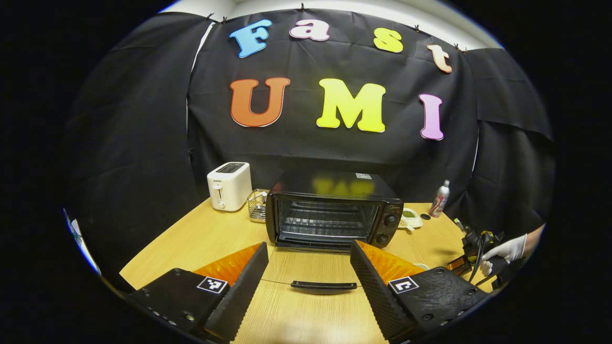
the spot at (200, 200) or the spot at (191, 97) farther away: The spot at (200, 200)
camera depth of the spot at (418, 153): 70.6 cm
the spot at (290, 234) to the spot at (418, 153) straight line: 74.1 cm
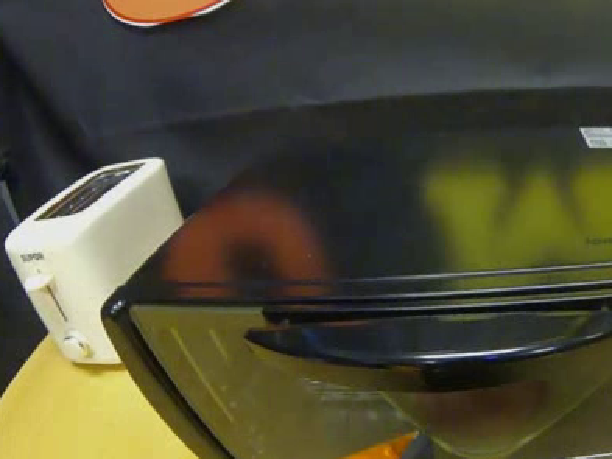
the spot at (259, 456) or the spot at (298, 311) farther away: The spot at (259, 456)
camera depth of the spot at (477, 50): 49.1 cm
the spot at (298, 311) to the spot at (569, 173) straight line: 14.8 cm
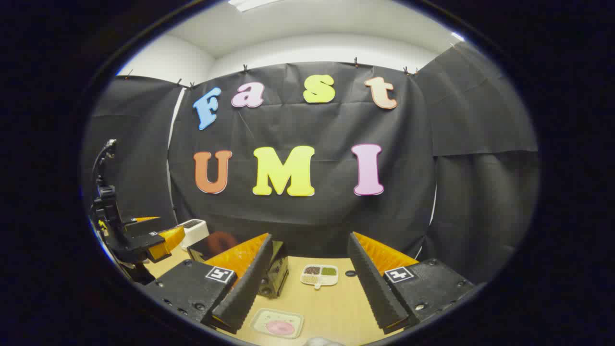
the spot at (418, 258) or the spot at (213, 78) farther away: The spot at (213, 78)
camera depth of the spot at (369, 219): 73.6 cm
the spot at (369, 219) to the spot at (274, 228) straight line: 51.8 cm
